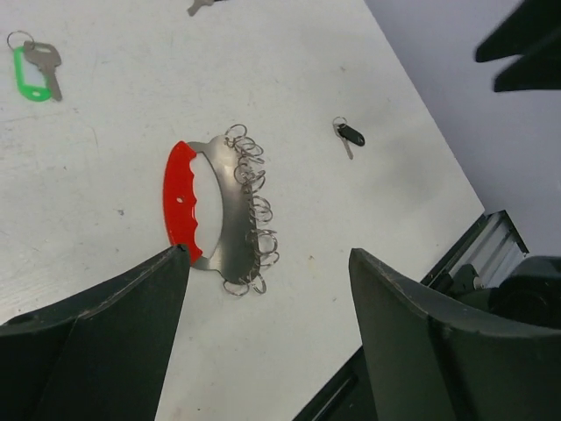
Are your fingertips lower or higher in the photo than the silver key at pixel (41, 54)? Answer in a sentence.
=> In the photo, the fingertips appear lower than the silver key at pixel (41, 54).
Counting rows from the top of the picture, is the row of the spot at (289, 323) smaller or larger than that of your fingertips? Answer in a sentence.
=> The row number is larger for the spot at (289, 323).
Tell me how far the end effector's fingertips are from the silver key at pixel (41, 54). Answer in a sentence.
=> The silver key at pixel (41, 54) sits 27.1 centimetres from the gripper's fingertips.
